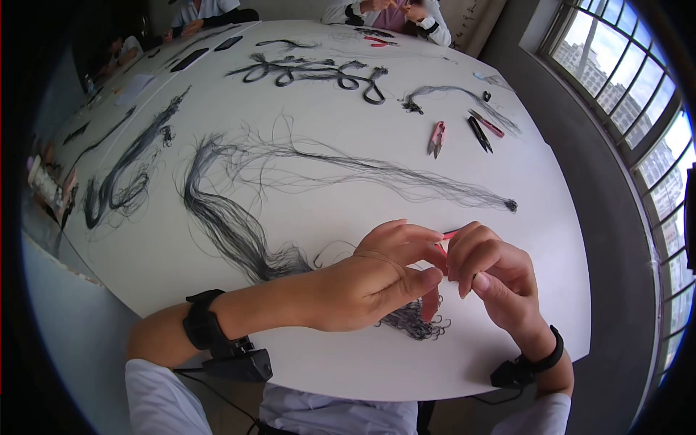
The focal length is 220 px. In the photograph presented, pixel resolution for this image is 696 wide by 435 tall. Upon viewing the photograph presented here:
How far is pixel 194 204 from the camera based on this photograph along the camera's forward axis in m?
0.239

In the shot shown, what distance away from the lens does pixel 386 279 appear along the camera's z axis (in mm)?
148

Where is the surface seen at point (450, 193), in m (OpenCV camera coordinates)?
(0.129, -0.040, 0.312)

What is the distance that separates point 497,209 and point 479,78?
600mm

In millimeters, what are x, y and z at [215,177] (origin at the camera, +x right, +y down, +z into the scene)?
(-210, -60, 263)

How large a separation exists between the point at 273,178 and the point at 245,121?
0.146 meters

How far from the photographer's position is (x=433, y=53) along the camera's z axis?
2.078 feet

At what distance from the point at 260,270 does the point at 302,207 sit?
0.091 m

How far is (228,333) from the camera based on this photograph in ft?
0.438

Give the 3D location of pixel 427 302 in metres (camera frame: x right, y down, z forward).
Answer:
(0.055, 0.071, 0.175)

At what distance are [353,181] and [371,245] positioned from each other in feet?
0.415

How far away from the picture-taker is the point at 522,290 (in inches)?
5.29

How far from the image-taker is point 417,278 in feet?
0.469

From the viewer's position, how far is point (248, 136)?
30.2cm

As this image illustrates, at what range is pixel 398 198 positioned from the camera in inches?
11.50

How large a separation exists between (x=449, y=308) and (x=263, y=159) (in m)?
0.314

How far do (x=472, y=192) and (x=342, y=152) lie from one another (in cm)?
21.1

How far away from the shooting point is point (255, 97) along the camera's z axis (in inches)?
13.75
